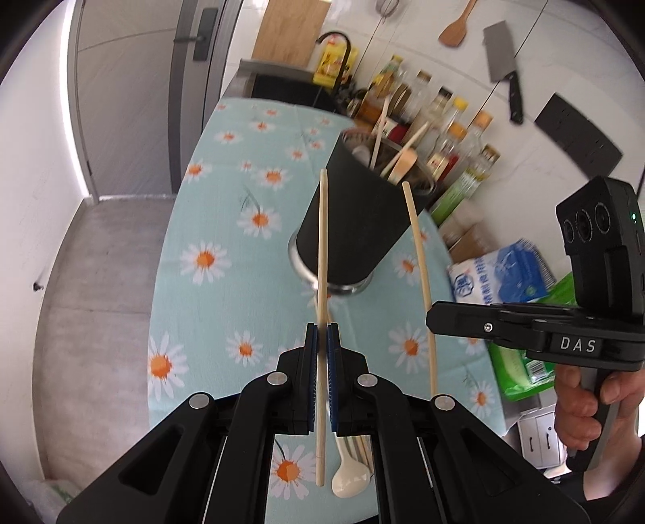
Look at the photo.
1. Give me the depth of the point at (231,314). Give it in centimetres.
around 24.8 centimetres
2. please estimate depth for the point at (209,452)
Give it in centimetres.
around 5.4 centimetres
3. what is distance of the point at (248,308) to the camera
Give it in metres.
around 0.259 metres
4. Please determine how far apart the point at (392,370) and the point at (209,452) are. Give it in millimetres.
around 255 millimetres
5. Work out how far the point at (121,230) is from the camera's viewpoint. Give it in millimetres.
around 1118 millimetres
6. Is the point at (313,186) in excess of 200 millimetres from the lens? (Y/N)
Y
